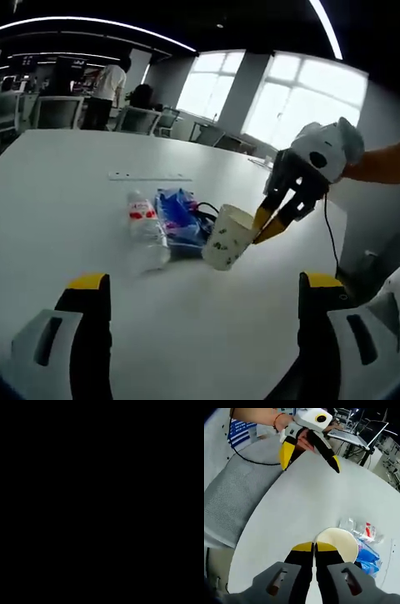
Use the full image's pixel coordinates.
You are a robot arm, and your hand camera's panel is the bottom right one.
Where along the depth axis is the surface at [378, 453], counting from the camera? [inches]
38.5 in from the camera.

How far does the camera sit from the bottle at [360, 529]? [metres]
Estimated at 0.185 m.

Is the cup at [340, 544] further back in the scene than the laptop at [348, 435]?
no

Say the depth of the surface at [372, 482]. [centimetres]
I'd say 36.2 cm.

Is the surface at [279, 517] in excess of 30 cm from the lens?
no

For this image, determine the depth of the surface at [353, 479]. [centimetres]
It's roughly 35.2 cm from the lens.

